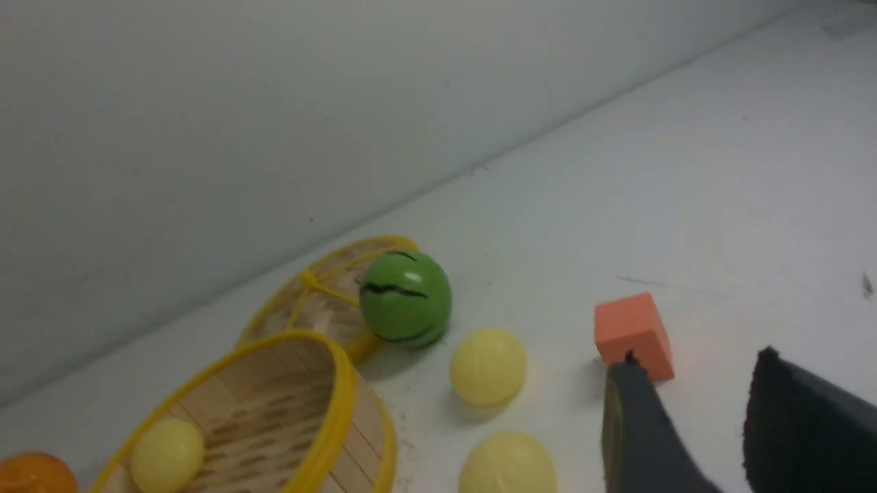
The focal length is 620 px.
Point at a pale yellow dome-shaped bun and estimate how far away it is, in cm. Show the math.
Pixel: (510, 466)
Endpoints: (466, 462), (552, 462)
Size in the image = 552 - 466 = 86 px
True size ~ 4.5 cm
Distance from the camera = focal length * true size / size in the image = 620 * 4.5 / 86 = 32.4 cm
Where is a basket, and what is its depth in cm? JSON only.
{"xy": [281, 406], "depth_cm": 49.1}
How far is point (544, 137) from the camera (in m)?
0.77
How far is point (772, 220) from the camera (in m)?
0.43
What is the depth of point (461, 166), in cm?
79.3
